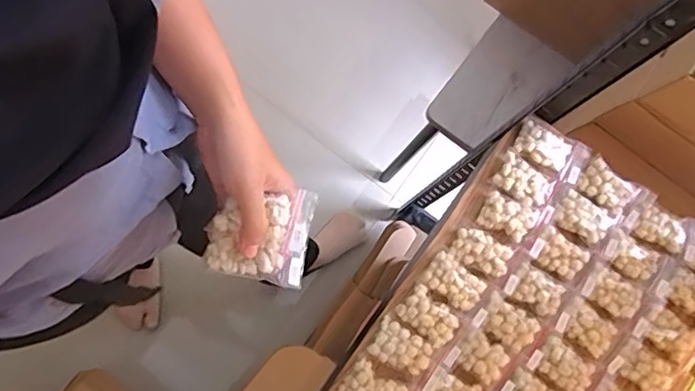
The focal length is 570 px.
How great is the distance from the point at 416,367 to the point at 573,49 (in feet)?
1.839

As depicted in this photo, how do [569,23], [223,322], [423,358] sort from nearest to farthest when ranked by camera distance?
[423,358], [569,23], [223,322]

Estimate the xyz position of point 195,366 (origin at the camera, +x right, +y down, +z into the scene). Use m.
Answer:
(-0.548, 0.609, 2.038)

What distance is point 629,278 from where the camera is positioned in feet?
1.979

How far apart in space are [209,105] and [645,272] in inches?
18.90

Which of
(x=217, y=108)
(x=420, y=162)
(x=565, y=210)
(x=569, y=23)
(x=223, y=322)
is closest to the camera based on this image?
(x=217, y=108)

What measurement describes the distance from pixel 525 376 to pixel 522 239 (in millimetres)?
134

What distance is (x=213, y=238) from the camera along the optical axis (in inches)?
16.13

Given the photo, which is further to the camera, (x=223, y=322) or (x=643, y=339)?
(x=223, y=322)

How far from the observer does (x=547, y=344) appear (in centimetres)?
58.2

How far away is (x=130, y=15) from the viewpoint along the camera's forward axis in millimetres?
231

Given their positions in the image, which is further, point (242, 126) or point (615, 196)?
point (615, 196)

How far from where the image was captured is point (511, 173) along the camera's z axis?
0.600m

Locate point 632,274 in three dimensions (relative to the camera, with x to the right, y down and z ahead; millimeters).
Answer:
(295, 81, 603)

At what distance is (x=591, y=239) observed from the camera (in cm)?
60.7

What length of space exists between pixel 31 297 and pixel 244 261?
0.143 m

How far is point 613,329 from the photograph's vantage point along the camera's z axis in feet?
1.924

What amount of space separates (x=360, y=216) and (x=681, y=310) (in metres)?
0.783

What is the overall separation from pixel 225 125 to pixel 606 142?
19.75 inches

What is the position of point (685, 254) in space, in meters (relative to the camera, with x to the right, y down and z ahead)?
(0.352, 0.061, 0.609)

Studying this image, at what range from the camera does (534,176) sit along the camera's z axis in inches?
23.74

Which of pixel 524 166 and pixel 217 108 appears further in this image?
pixel 524 166

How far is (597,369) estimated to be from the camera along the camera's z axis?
579 mm
